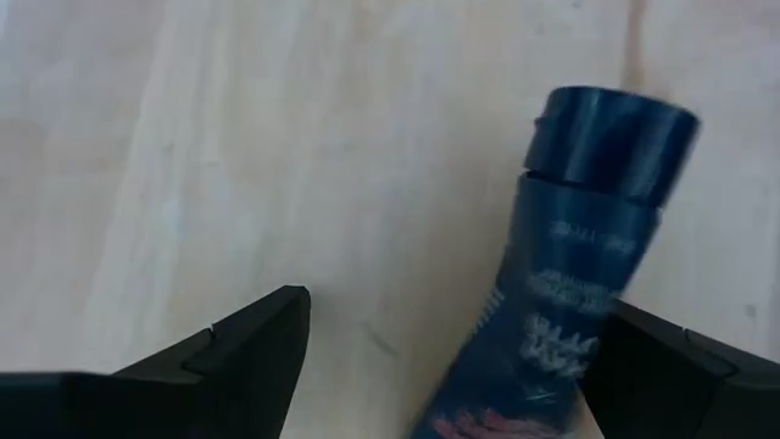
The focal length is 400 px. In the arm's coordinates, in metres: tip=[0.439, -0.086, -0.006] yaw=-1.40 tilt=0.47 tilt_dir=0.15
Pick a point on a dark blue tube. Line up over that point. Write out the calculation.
Dark blue tube: at (573, 255)
Going straight down, the gripper lands at: (429, 292)
Error right in the picture ≈ 0.022 m
Error up in the picture ≈ 0.008 m
Picture right, in the arm's axes = (cos(yaw), sin(yaw)) = (cos(-1.40), sin(-1.40)) = (0.170, -0.985)
Picture up, in the arm's axes = (-sin(yaw), cos(yaw)) = (0.985, 0.170)
Move = error right · picture right + error up · picture up = 0.022 · (0.170, -0.985) + 0.008 · (0.985, 0.170) = (0.012, -0.020) m
Target = tip + move = (0.439, -0.086) + (0.012, -0.020) = (0.451, -0.106) m
Distance to move = √(0.012² + (-0.020)²) = 0.023 m
Already lined up (within 0.02 m)? 0.023 ≥ 0.02, so no
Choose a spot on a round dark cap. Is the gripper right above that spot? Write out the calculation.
Round dark cap: at (616, 139)
Going straight down, the gripper lands at: (429, 292)
Error right in the picture ≈ 0.027 m
Error up in the picture ≈ 0.028 m
Picture right, in the arm's axes = (cos(yaw), sin(yaw)) = (cos(-1.40), sin(-1.40)) = (0.170, -0.985)
Picture up, in the arm's axes = (-sin(yaw), cos(yaw)) = (0.985, 0.170)
Move = error right · picture right + error up · picture up = 0.027 · (0.170, -0.985) + 0.028 · (0.985, 0.170) = (0.032, -0.022) m
Target = tip + move = (0.439, -0.086) + (0.032, -0.022) = (0.471, -0.108) m
Distance to move = √(0.032² + (-0.022)²) = 0.039 m
Lined up (within 0.02 m)? 0.039 ≥ 0.02, so no
